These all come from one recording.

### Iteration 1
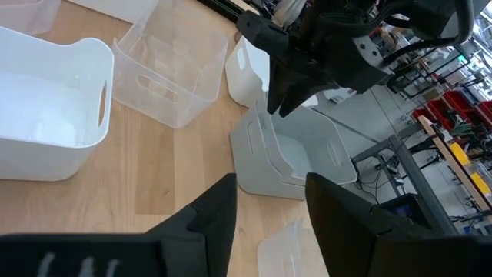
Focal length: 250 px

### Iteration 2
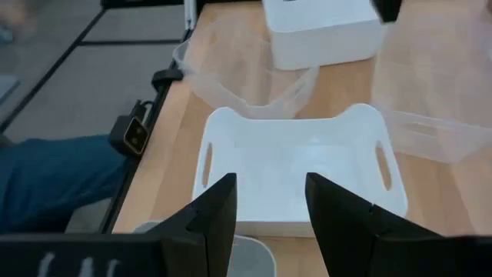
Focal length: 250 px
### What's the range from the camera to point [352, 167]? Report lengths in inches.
12.6

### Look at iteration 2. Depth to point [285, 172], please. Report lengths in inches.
13.0

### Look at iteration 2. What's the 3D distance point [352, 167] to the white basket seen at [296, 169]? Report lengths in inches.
2.8

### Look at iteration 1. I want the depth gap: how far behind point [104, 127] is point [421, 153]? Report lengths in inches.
115.4

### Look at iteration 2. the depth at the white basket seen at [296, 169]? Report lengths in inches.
13.0

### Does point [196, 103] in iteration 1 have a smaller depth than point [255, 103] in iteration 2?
yes

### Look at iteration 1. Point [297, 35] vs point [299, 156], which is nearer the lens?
point [297, 35]

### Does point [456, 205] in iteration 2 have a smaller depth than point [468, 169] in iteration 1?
yes

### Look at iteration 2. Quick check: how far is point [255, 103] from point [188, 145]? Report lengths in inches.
4.9

